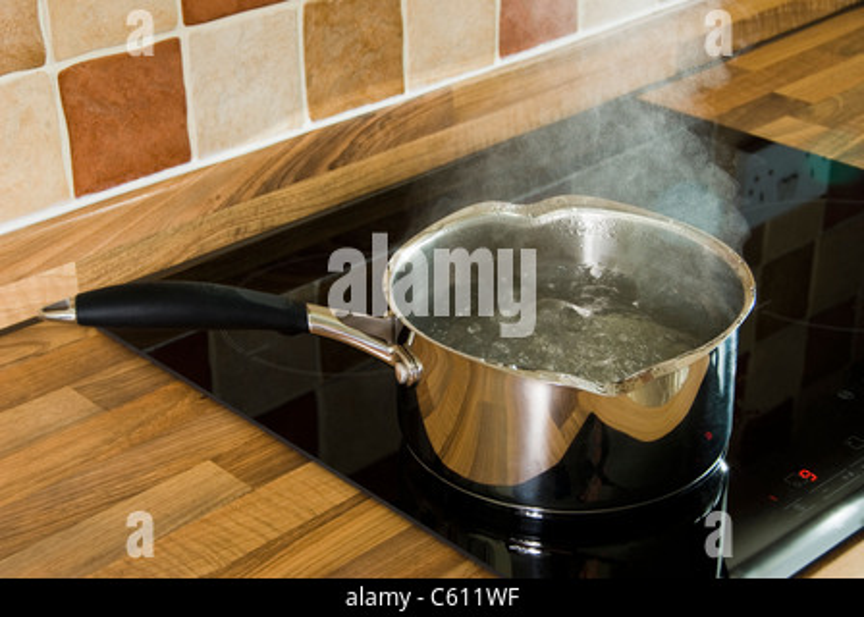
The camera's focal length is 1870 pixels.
The brown tile near (126, 116) — how wide is it in reality? Roughly is fine. Write numbers in words.
ten centimetres
Which is the more distant of the stainless steel saucepan near (519, 376) and the brown tile near (126, 116)?
the brown tile
what depth is the black saucepan handle near (189, 307) at
Roughly is fine. Write numbers in words.
one hundred five centimetres
What does the stainless steel saucepan near (519, 376) measure across? Roughly is fine. Write numbers in words.
seventeen centimetres
So which is larger, the stainless steel saucepan near (519, 376) or else the black saucepan handle near (189, 307)?
the stainless steel saucepan
